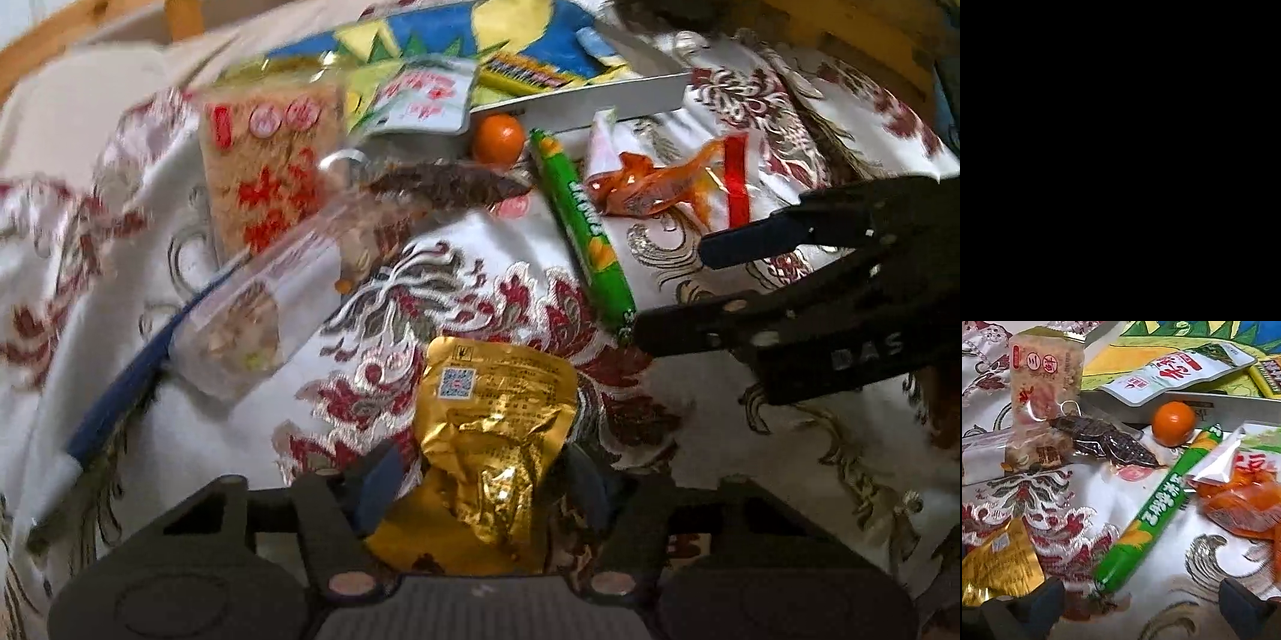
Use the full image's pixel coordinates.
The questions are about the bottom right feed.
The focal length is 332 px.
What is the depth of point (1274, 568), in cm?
17.3
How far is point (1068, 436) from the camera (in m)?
0.227
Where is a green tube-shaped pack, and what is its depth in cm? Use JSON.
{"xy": [1155, 509], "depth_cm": 19.2}
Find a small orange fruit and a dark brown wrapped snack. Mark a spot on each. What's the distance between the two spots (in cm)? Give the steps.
Small orange fruit: pixel (1174, 423), depth ≈ 22.6 cm
Dark brown wrapped snack: pixel (1106, 441), depth ≈ 22.3 cm
Offset across the image ≈ 4.8 cm
Depth offset = 22.6 − 22.3 = 0.3 cm
Distance = √(offset across the image² + depth offset²) = √(4.8² + 0.3²) = 4.8 cm
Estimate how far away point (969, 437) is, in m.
0.245
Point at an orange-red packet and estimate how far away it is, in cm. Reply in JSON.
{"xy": [1266, 509], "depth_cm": 15.2}
